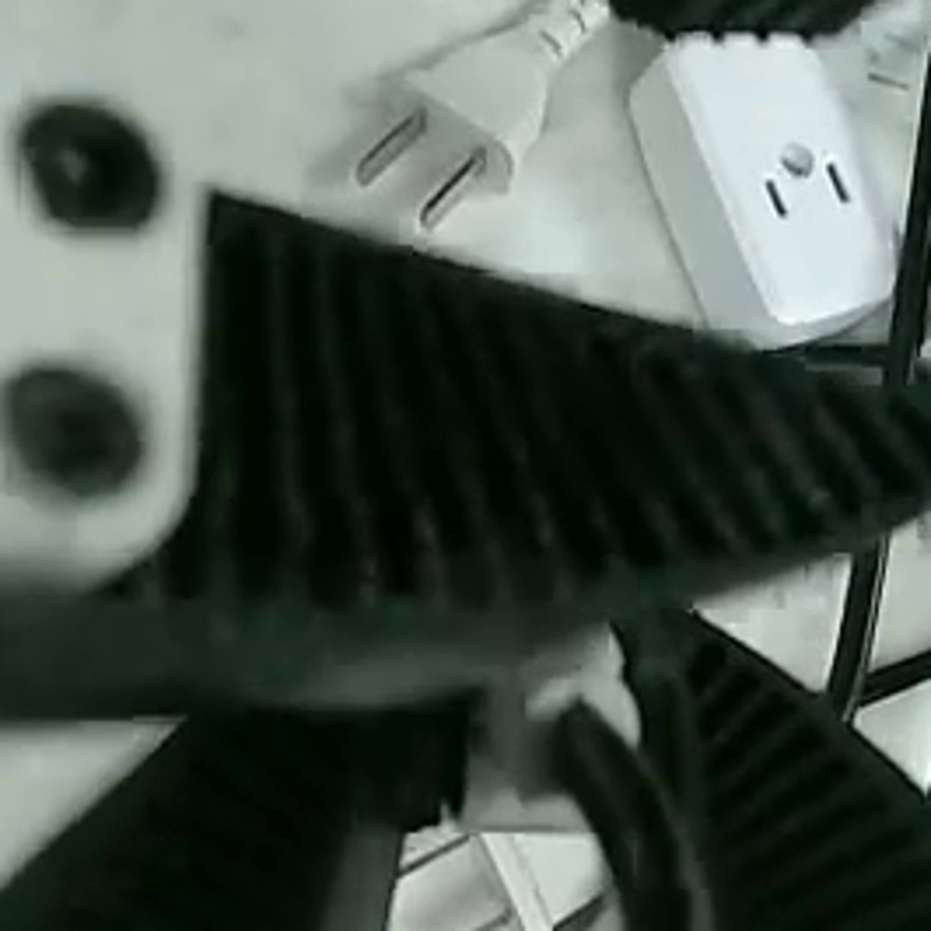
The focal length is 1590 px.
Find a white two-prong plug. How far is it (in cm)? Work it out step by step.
Location: (477, 106)
Endpoints: (427, 67), (540, 131)
Span in pixels = √((540 - 427)² + (131 - 67)²) = 130 px
Actual span ≈ 2.2 cm
Distance from the camera = focal length · actual span / span in pixels = 1590 · 2.2 / 130 = 26.9 cm
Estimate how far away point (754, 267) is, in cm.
24.2
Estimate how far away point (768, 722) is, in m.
0.113
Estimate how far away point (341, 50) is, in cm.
27.3
